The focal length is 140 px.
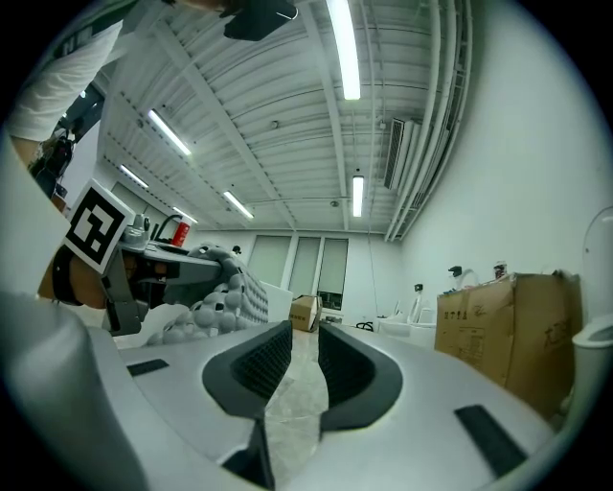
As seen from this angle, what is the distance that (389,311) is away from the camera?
3.01m

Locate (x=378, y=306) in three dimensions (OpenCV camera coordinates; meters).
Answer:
(1.726, 1.428, 3.143)

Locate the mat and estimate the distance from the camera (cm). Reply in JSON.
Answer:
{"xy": [226, 292], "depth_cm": 16.1}

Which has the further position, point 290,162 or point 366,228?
point 366,228

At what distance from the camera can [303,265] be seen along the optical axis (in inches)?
164.98

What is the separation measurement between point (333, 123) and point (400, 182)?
1572 mm

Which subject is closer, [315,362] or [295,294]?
[315,362]

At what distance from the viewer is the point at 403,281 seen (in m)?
3.08

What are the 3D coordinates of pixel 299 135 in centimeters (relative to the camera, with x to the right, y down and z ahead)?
(-12.9, -177.9, 196.3)

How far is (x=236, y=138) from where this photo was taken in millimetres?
1988

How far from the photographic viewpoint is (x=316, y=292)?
3.80 metres

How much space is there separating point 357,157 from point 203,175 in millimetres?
3551

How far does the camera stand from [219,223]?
4.95 m

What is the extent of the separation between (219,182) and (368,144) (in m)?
3.42

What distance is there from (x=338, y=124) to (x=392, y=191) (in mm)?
1759

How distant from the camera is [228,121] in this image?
5.584ft

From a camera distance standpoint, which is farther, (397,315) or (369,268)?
(369,268)

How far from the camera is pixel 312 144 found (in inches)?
81.56
